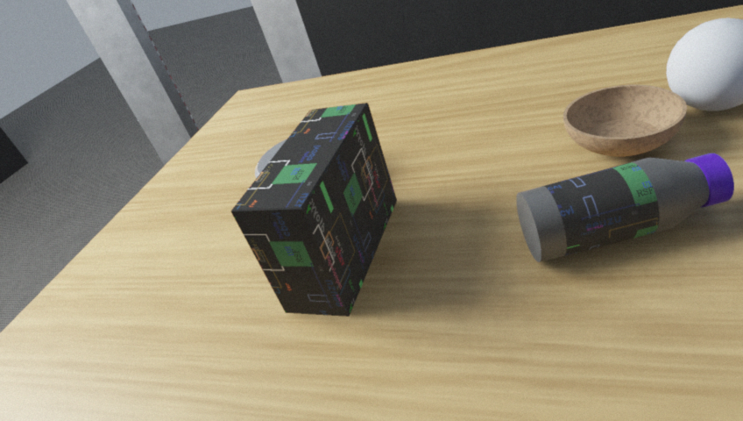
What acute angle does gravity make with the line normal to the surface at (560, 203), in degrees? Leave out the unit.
25
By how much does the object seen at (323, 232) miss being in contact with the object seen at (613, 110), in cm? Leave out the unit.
14
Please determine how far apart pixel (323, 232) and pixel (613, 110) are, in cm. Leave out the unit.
27
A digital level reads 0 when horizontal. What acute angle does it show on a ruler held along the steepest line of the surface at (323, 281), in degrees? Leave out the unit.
90
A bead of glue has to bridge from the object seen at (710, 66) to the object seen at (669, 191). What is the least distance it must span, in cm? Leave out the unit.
8
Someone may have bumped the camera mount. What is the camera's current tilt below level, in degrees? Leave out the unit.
34
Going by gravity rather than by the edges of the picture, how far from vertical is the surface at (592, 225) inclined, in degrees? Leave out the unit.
18
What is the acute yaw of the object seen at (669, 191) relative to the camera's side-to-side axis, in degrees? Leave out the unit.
5
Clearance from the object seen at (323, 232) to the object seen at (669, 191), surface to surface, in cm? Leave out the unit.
10
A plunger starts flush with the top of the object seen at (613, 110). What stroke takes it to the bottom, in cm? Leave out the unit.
2
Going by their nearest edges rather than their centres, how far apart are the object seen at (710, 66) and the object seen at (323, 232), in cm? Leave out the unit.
23
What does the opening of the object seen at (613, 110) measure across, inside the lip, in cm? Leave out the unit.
8
